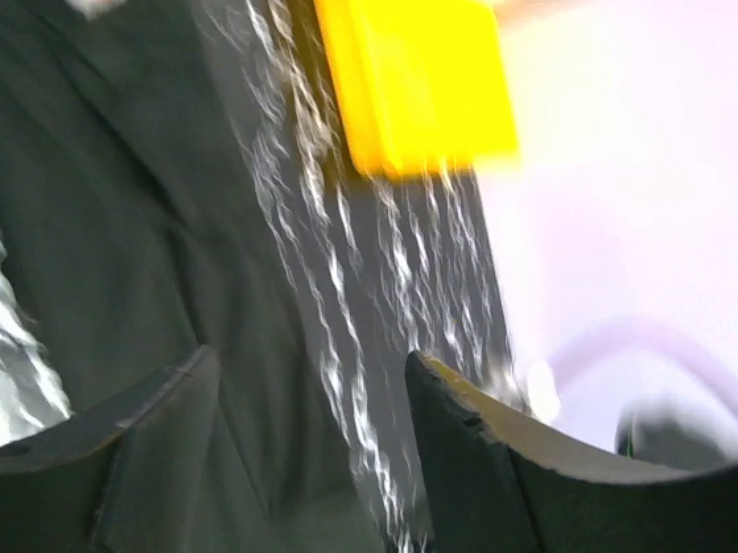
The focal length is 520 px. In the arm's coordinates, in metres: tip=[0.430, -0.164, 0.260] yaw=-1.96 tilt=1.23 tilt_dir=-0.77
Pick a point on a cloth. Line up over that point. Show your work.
Cloth: pixel (144, 260)
Where the gripper would land: (25, 377)
Offset right in the picture ≈ 0.072 m
Offset up in the picture ≈ 0.089 m
Picture right, in the arm's axes = (cos(yaw), sin(yaw)) = (cos(-1.96), sin(-1.96)) = (-0.379, -0.925)
Picture up, in the arm's axes = (-sin(yaw), cos(yaw)) = (0.925, -0.379)
Move = offset right × picture right + offset up × picture up = 0.072 × (-0.379, -0.925) + 0.089 × (0.925, -0.379) = (0.055, -0.100) m
Goal = tip + move = (0.430, -0.164) + (0.055, -0.100) = (0.485, -0.264) m
Length of the move = √(0.055² + (-0.100)²) = 0.114 m
Lined up already (within 0.02 m)? 0.114 ≥ 0.02, so no
